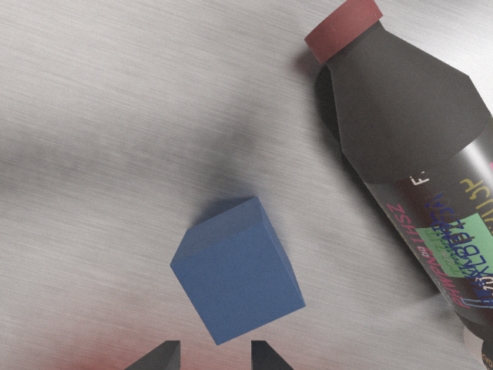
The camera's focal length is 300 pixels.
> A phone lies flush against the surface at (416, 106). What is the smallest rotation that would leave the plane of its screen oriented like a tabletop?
approx. 26 deg
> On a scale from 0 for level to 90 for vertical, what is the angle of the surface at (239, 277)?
approx. 0 deg
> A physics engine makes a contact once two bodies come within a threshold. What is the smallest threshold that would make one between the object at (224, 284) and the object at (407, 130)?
approx. 0.05 m
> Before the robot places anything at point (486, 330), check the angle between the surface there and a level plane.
approx. 61 deg
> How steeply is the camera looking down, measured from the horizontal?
approx. 78 deg
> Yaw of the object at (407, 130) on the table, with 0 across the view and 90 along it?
approx. 52 deg
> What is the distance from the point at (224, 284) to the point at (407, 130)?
approx. 0.10 m
